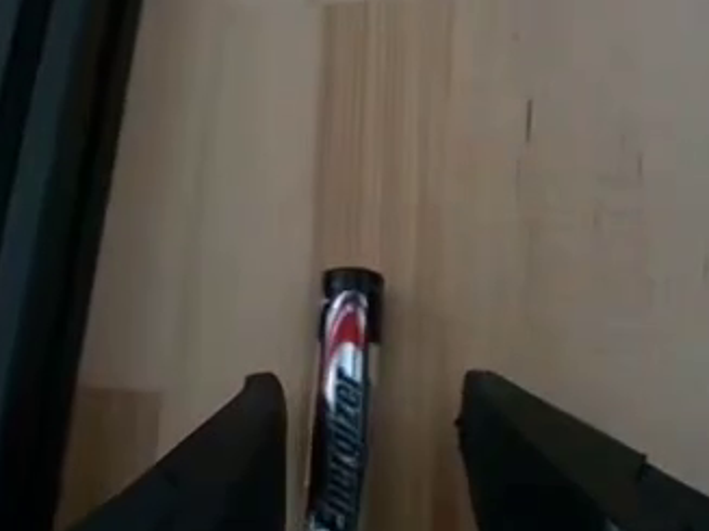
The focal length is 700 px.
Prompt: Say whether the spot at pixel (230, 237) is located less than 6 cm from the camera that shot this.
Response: Nope

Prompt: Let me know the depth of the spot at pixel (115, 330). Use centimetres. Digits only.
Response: 11.9

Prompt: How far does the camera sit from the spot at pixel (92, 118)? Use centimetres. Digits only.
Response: 12.4

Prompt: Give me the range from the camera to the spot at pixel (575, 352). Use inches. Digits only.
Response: 4.3

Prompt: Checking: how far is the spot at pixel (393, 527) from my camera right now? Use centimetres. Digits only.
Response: 10.5

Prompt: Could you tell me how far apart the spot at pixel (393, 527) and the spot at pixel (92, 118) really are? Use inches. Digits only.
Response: 3.4

